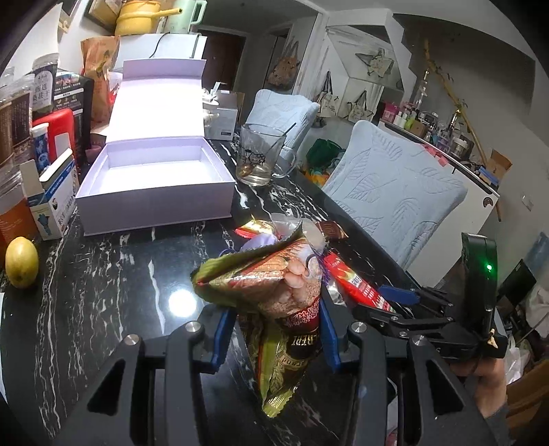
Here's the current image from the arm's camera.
depth to the gold-and-brown snack bag at (275, 292) - 9.0 centimeters
depth to the black marble table at (113, 281) - 17.1 centimeters
depth to the open lilac box at (154, 178) - 33.4 centimeters
